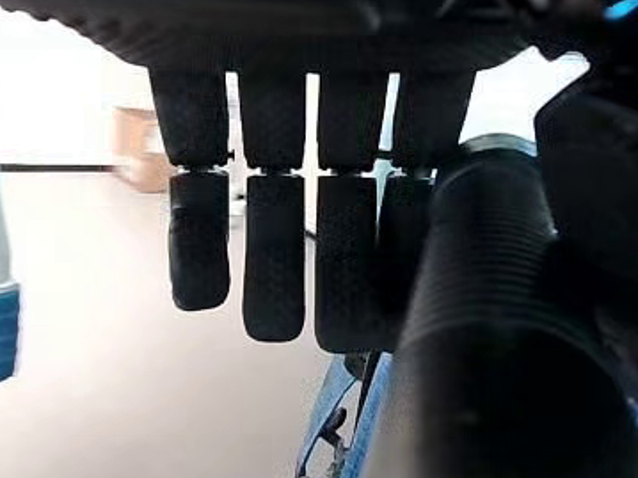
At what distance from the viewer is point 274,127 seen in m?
0.11

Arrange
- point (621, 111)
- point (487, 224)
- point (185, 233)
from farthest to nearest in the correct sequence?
point (185, 233) > point (487, 224) > point (621, 111)

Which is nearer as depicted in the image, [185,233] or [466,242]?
[466,242]

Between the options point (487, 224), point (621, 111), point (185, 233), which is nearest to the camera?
point (621, 111)

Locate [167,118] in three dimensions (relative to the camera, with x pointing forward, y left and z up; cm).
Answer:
(11.6, 3.2, 2.6)

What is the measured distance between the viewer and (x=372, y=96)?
0.326 ft

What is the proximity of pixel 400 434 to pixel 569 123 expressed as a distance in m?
0.04

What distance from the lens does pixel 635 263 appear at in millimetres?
62

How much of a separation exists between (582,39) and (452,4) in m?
0.01

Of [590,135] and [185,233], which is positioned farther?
[185,233]

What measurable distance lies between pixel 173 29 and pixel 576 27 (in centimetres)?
4.9

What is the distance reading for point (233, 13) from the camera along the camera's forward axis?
0.07 meters

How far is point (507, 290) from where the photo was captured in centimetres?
6.3

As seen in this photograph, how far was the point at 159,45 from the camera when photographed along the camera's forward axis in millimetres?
79

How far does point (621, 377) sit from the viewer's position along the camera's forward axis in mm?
62

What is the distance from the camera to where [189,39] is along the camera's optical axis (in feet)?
0.25

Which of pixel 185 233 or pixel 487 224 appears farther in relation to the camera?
pixel 185 233

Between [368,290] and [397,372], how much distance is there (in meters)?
0.05

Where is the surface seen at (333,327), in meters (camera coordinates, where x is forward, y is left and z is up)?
(0.114, -0.003, -0.019)

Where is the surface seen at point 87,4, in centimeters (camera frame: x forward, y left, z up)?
(6.7, 2.8, 2.8)

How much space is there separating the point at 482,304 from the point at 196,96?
0.07m

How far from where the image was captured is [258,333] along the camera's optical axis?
125 millimetres

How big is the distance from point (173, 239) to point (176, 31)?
0.07 meters
